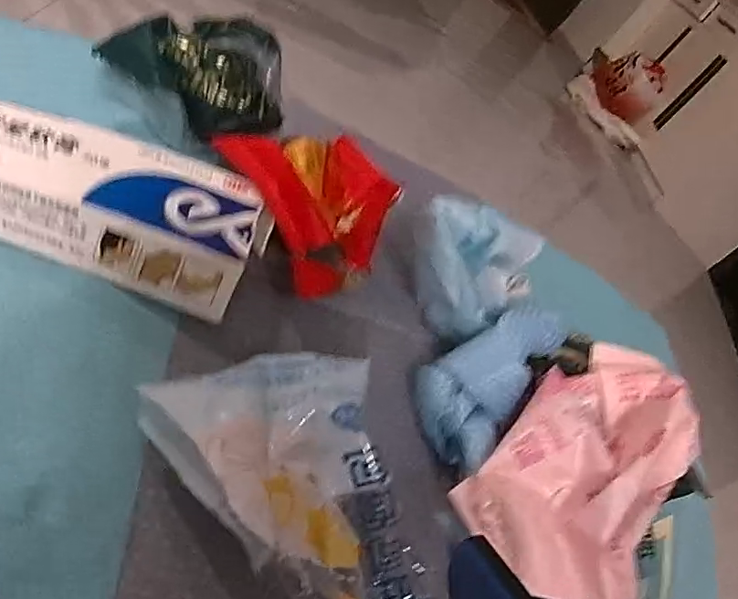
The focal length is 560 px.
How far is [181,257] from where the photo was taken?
168mm

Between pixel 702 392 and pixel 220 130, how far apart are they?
5.326 ft

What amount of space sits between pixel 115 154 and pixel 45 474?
0.359 feet

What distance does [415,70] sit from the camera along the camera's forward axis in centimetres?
137.0

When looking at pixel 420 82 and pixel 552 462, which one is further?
pixel 420 82

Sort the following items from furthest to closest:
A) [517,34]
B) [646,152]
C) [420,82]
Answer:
[517,34] > [646,152] > [420,82]

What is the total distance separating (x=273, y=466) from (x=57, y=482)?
61 mm

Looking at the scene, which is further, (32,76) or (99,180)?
(32,76)

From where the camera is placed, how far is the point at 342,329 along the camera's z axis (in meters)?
0.222

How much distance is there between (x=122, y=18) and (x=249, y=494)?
0.989m

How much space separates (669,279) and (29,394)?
1.949 meters

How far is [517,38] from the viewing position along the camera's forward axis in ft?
8.232

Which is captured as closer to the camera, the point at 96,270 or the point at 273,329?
the point at 96,270

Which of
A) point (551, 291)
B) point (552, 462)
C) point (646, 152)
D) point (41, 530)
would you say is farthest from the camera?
point (646, 152)

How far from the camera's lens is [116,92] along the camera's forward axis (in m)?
0.230

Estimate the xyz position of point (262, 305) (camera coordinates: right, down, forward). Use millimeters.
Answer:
(-39, 2, 205)

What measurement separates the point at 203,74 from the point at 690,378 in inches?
61.39

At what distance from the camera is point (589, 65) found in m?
2.653

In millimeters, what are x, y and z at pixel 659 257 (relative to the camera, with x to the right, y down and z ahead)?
(1028, -181, 1776)

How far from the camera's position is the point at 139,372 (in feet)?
0.531

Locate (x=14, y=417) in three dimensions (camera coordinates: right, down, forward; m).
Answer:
(-0.098, 0.031, 0.131)

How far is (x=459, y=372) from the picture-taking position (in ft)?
0.693

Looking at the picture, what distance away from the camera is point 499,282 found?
0.771ft
